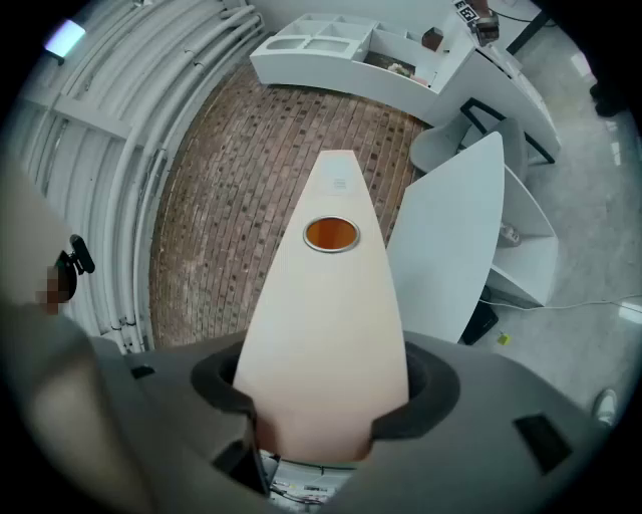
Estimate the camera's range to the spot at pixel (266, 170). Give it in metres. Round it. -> In this image, the depth of the spot at pixel (266, 170) is roughly 0.84 m.
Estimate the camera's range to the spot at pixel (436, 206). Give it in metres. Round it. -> In this image, the depth of the spot at pixel (436, 206) is roughly 0.43 m.
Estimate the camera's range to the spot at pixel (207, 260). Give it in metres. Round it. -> In this image, the depth of the spot at pixel (207, 260) is roughly 0.90 m.
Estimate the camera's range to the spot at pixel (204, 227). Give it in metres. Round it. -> In this image, the depth of the spot at pixel (204, 227) is roughly 0.89 m.
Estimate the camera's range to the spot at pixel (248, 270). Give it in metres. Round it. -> In this image, the depth of the spot at pixel (248, 270) is roughly 0.89 m.
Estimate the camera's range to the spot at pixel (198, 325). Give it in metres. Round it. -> In this image, the depth of the spot at pixel (198, 325) is roughly 0.96 m.
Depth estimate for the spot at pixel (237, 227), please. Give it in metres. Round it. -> Looking through the camera, the spot at pixel (237, 227) is about 0.87 m away.
